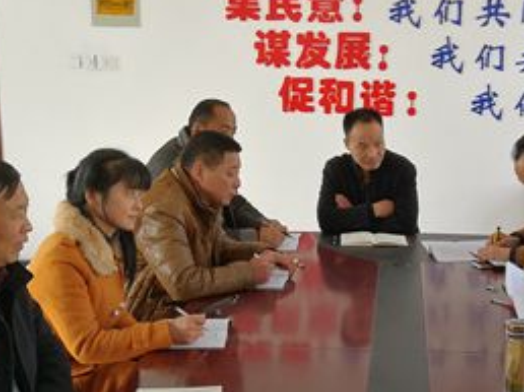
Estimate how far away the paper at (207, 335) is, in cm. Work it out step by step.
Endpoints: (174, 346), (226, 345)
Real size: about 15.0 cm
Size in pixels = sqrt((226 - 174)^2 + (346 - 345)^2) = 52 px
Focal length: about 950 px
Distance = focal length * real size / size in pixels = 950 * 15.0 / 52 = 274.0 cm
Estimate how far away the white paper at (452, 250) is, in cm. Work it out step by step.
Endpoints: (424, 245), (481, 245)
Real size: about 22.8 cm
Size in pixels = 481 - 424 = 57 px
Distance = focal length * real size / size in pixels = 950 * 22.8 / 57 = 380.0 cm
